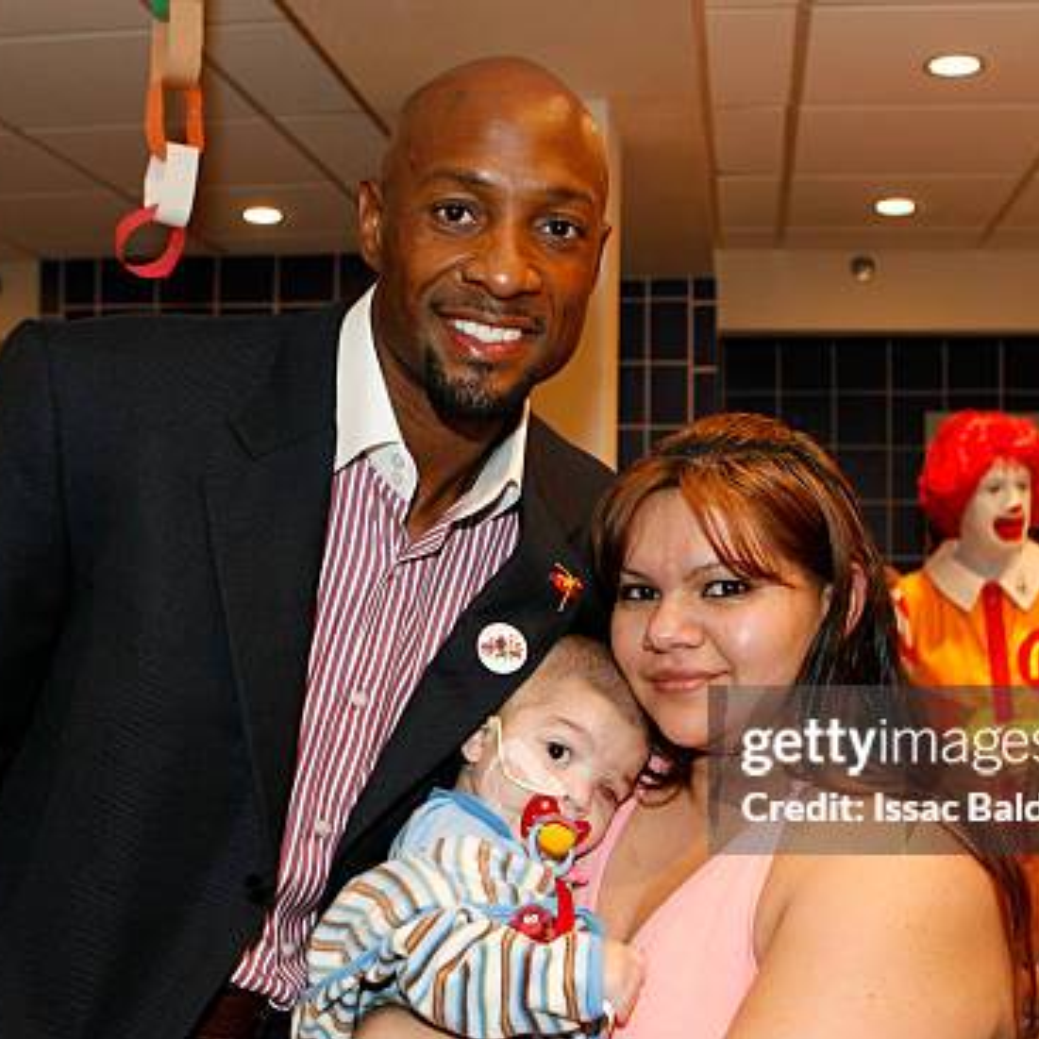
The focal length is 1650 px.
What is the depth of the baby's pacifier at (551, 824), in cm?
144.1
